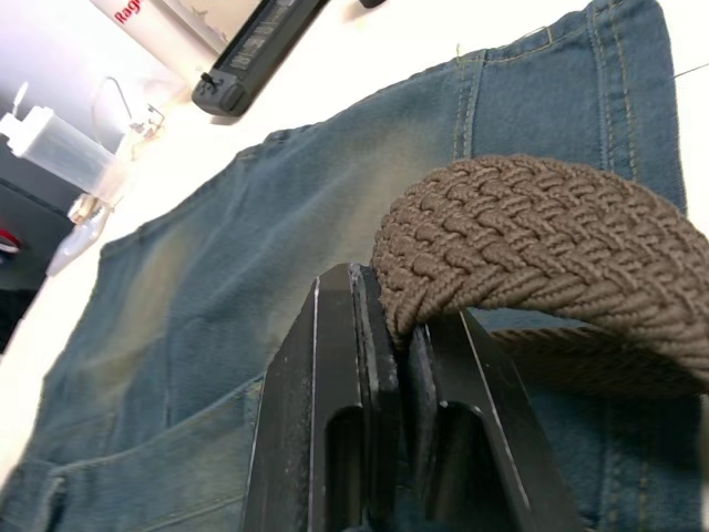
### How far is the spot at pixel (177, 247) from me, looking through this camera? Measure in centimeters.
Close to 37.6 cm.

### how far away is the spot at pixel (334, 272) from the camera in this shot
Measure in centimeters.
I'd say 8.0 cm.

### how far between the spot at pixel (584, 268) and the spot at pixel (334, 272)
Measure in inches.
approx 1.6 in

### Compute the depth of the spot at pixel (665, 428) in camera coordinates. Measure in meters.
Approximately 0.100 m.

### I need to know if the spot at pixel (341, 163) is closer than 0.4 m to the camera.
Yes

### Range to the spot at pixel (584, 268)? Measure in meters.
Looks like 0.059 m.

